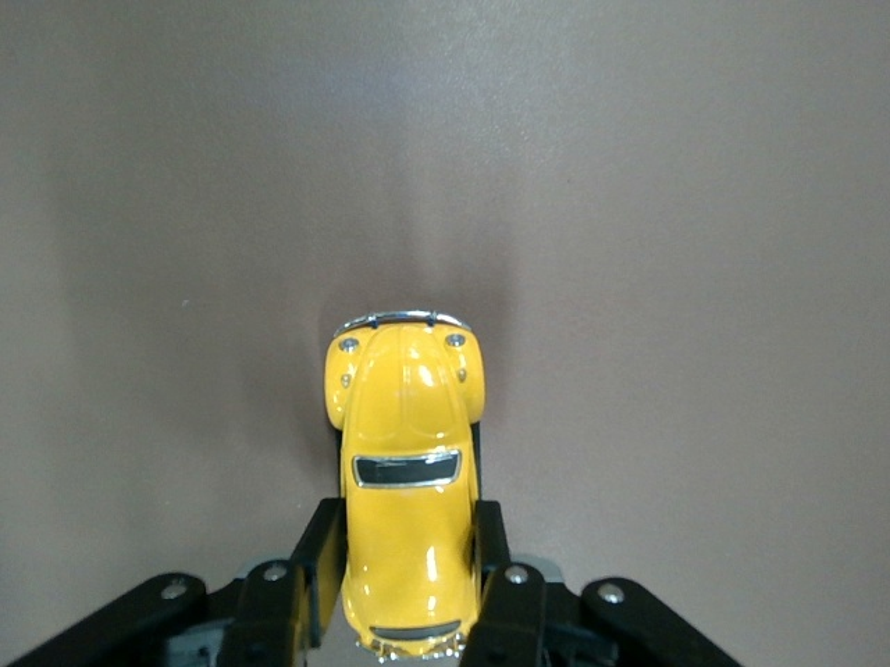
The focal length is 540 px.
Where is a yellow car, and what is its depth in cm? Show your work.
Pixel: (403, 371)
Opposite edges: (341, 486), (477, 486)
Size in the image = 477 - 341 = 136 px
Real size ≈ 3.7 cm
Depth = focal length × real size / size in the image = 540 × 3.7 / 136 = 14.7 cm
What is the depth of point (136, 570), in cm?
17.2
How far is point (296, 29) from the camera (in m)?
0.155
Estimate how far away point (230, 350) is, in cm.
16.5
